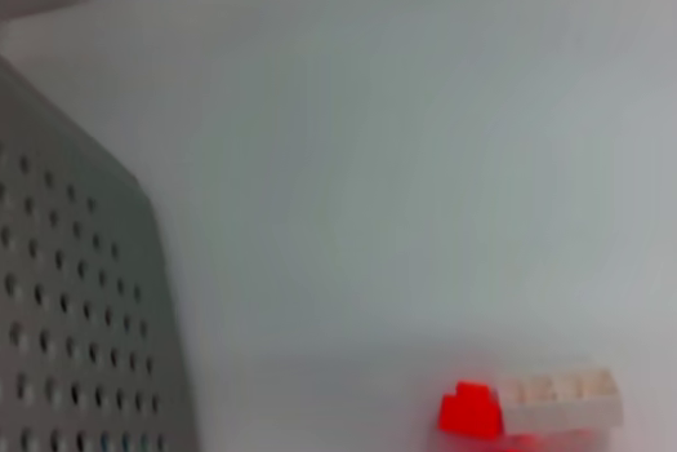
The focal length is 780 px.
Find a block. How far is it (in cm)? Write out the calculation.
Pixel: (580, 398)
Opposite edges: (500, 406), (620, 397)
Apparent size = sqrt((620 - 500)**2 + (406 - 397)**2) = 120 px
Real size ~ 3.0 cm
Distance from the camera = focal length * real size / apparent size = 780 * 3.0 / 120 = 19.5 cm
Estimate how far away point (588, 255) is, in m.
0.230
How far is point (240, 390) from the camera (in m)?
0.239
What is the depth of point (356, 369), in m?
0.234
